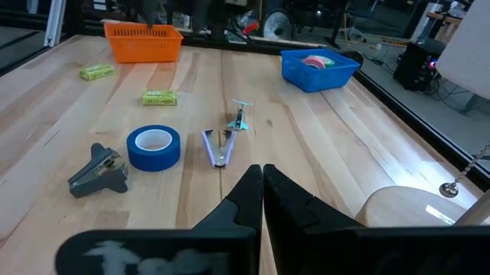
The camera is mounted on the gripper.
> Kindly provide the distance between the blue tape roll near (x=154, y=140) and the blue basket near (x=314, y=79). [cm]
35.1 cm.
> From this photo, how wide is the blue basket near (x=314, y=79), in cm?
16.1 cm.
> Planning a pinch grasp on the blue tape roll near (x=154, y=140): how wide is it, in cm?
5.6 cm.
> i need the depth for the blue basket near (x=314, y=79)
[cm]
50.9 cm.
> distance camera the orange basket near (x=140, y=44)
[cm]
51.3 cm.
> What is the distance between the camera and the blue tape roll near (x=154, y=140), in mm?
297 mm.
